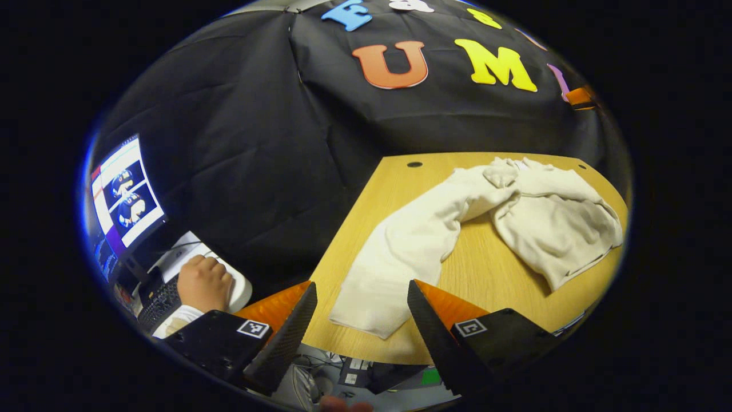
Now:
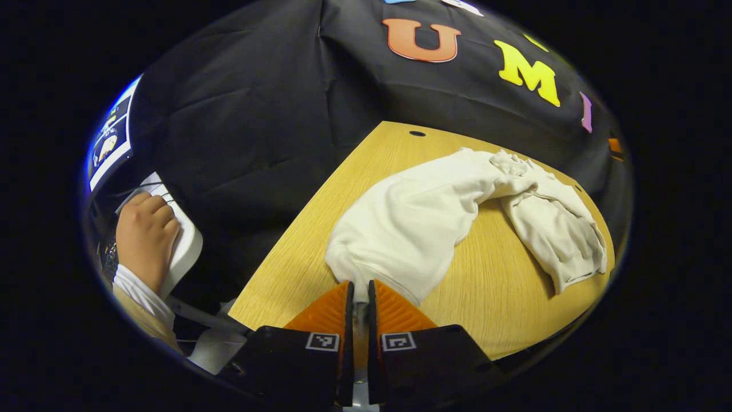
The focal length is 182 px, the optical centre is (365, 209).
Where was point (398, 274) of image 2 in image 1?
[395, 296]
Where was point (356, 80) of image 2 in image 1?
[349, 124]
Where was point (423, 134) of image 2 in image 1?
[420, 163]
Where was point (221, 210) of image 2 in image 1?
[257, 259]
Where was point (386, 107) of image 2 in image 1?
[383, 142]
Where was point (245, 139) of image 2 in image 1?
[266, 195]
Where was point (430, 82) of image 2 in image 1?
[414, 109]
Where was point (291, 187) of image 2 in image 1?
[318, 231]
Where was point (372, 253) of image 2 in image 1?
[375, 283]
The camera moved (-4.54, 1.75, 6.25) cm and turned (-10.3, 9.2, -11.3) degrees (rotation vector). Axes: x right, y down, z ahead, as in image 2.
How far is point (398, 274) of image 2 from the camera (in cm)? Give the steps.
Match in image 1: (395, 296)
Lens distortion: too large to triangulate
Depth ≈ 14.6 cm
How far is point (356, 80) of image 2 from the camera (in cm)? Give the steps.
Match in image 1: (349, 124)
Lens distortion: too large to triangulate
Depth ≈ 54.7 cm
